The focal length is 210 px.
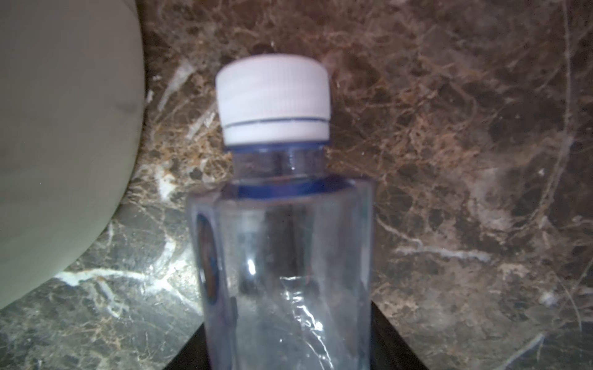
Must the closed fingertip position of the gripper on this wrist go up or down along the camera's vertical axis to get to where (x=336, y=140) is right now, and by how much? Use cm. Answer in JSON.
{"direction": "up", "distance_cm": 7.2}

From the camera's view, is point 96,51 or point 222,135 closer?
point 96,51

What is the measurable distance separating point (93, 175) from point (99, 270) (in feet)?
0.20

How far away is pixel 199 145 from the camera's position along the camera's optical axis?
0.305 ft

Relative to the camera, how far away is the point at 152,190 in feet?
0.32

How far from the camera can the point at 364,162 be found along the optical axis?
94mm

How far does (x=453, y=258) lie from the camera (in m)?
0.10

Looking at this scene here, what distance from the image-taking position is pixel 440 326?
110 mm

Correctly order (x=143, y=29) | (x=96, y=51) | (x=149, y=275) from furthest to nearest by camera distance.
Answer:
(x=149, y=275)
(x=143, y=29)
(x=96, y=51)

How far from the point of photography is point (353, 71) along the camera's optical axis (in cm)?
8.7

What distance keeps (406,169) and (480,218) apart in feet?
0.14

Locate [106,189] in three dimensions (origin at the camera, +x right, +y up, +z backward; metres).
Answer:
(-0.075, 0.001, -0.083)

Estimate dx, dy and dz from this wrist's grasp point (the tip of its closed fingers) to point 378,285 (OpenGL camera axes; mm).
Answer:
(44, 6, -11)

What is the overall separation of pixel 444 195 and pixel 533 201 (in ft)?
0.14

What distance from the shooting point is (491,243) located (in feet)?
0.33

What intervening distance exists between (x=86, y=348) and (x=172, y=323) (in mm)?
52

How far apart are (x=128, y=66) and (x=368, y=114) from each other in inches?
3.76

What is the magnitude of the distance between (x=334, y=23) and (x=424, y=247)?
103 mm

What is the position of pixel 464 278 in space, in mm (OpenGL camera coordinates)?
(87, -41, -105)

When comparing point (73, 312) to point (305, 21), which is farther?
point (73, 312)

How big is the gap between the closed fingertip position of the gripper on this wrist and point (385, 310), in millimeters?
52

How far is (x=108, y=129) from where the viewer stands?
0.07 meters

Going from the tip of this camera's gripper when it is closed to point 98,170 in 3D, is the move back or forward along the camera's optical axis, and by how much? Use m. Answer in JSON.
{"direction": "back", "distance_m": 0.020}

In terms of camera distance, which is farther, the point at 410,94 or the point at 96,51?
the point at 410,94

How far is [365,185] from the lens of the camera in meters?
0.09

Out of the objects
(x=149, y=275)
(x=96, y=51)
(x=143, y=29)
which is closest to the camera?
(x=96, y=51)

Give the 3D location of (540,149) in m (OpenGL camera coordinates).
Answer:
(0.111, 0.018, -0.093)
